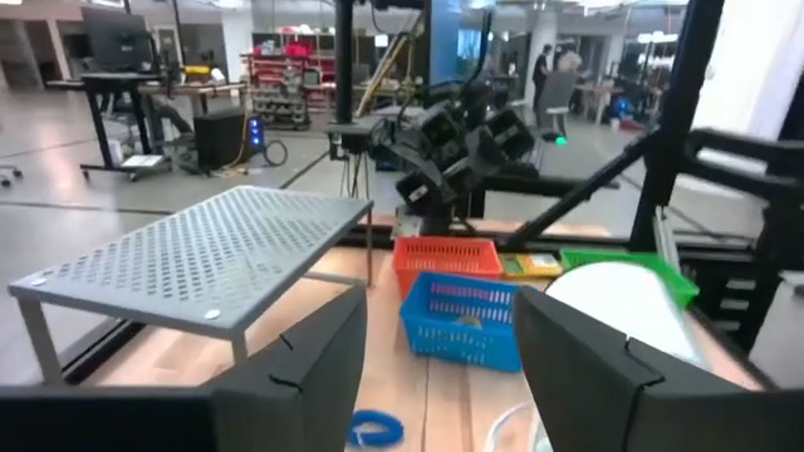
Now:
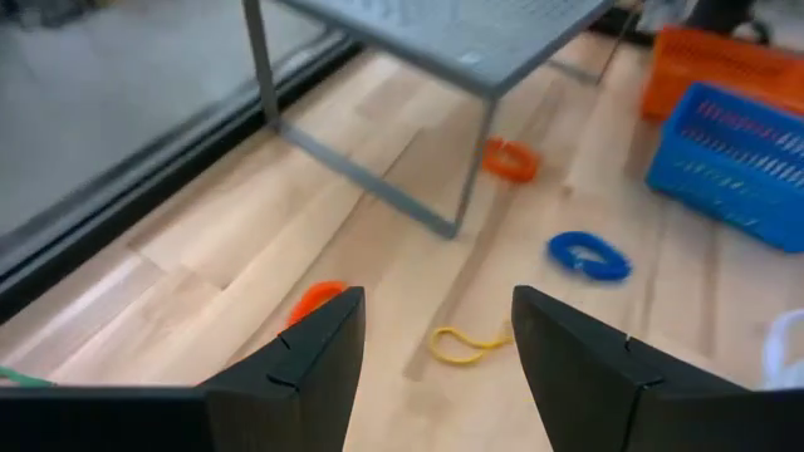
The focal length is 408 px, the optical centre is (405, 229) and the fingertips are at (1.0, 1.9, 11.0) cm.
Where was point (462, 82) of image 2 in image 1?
[208, 331]
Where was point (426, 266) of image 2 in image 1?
out of view
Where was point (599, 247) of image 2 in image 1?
[379, 418]
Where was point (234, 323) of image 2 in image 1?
out of view
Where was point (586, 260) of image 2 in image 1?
[368, 433]
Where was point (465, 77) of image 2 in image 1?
[209, 328]
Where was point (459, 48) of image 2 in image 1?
[204, 308]
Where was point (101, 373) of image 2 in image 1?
out of view
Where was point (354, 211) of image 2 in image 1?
out of view
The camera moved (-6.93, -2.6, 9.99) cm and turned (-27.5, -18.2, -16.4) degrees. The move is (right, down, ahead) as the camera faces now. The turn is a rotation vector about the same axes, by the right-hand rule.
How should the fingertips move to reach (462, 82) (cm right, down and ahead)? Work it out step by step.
Match in image 1: (208, 331)
Lens distortion: small
With the camera's turn undone = (208, 331) rotated by (27.5, 18.2, 16.4) degrees = (357, 94)
Parallax in x = 357 − 462 = -105 px
Pixels from centre = 357 − 405 = -48 px
Depth = (focal length × move right − pixels from centre × move ahead) / parallax = (408 × (-6.93) − (-48) × 9.99) / (-105) = (-2827.44 − (-479.52)) / (-105) = -2347.92 / (-105) = 22.4 cm
Right of the camera = (x − centre x) × depth / focal length = (462 − 405) × 22.4 / 408 = 3.1 cm
Down from the camera = (y − centre y) × depth / focal length = (82 − 229) × 22.4 / 408 = -8.1 cm
Offset = (right, down, depth) − fingertips = (3.1, -8.1, 22.4) − (1.0, 1.9, 11.0) = (2.1, -10.0, 11.4) cm
Between the fingers? no
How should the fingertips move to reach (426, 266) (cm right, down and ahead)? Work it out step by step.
Match in image 1: out of view, so can't triangulate
Depth ≈ 29.8 cm
Right of the camera = (x − centre x) × depth / focal length = (426 − 405) × 29.8 / 408 = 1.5 cm
Down from the camera = (y − centre y) × depth / focal length = (266 − 229) × 29.8 / 408 = 2.7 cm
Offset = (right, down, depth) − fingertips = (1.5, 2.7, 29.8) − (1.0, 1.9, 11.0) = (0.5, 0.8, 18.8) cm
Between the fingers? no
